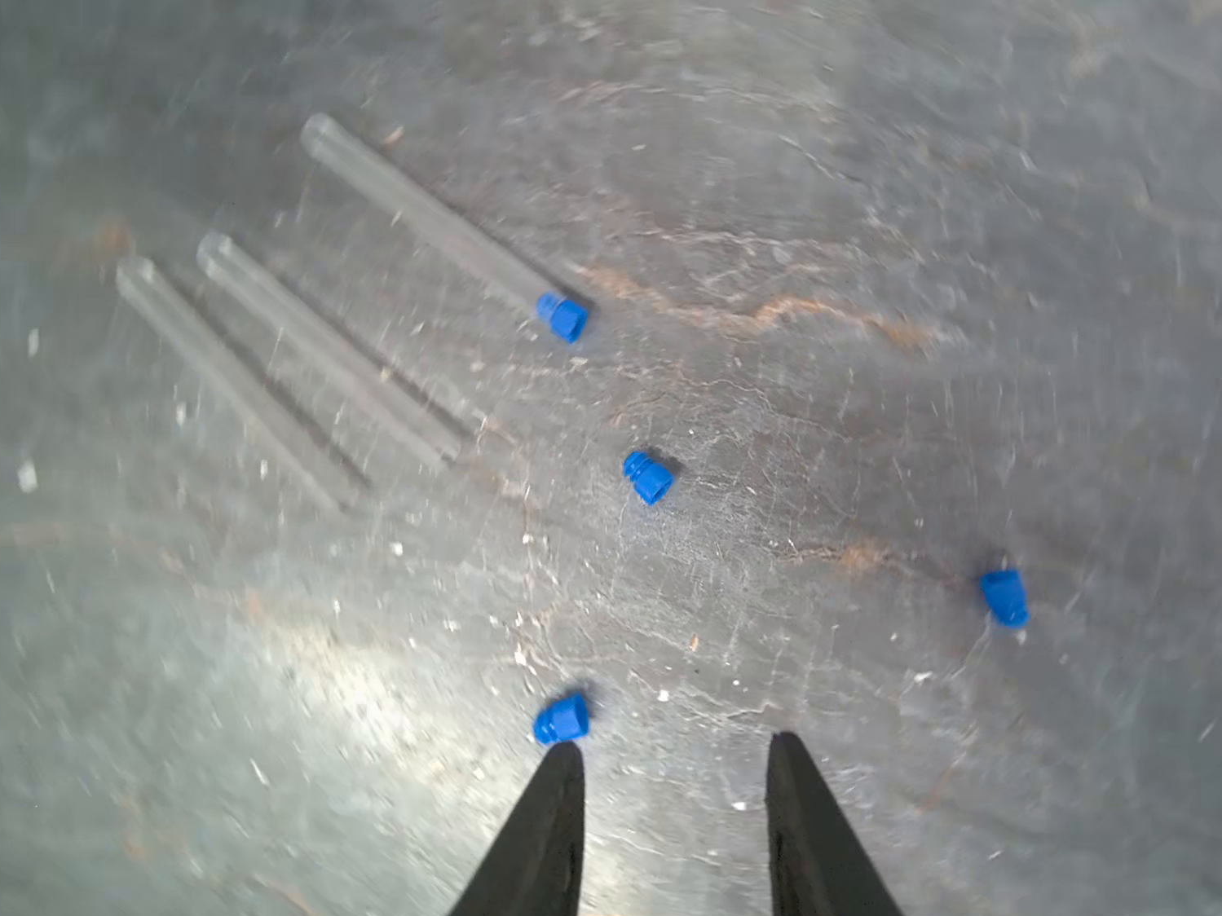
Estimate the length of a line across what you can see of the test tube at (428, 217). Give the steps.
Real size ≈ 16.9 cm
Edges: (304, 125), (581, 330)
Apparent size = √((581 − 304)² + (330 − 125)²) = 345 px
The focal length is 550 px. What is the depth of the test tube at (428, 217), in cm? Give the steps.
Depth = focal length × real size / apparent size = 550 × 16.9 / 345 = 26.9 cm
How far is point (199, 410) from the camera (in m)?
0.247
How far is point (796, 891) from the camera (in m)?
0.071
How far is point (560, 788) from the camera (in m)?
0.084
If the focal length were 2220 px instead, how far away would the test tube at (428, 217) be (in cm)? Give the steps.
Depth = focal length × real size / apparent size = 2220 × 16.9 / 345 = 108.7 cm
